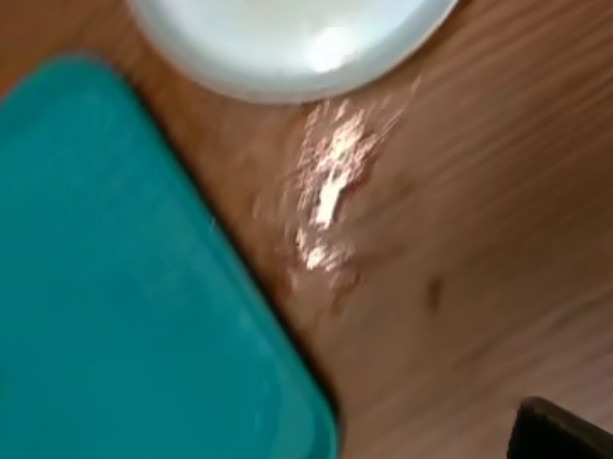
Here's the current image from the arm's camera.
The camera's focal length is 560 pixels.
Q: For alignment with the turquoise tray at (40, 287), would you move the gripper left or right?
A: Looks like left.
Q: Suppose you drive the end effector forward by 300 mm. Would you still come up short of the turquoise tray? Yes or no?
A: no
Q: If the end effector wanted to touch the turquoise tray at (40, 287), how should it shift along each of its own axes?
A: It's 136 mm left, 121 mm down and 244 mm forward.
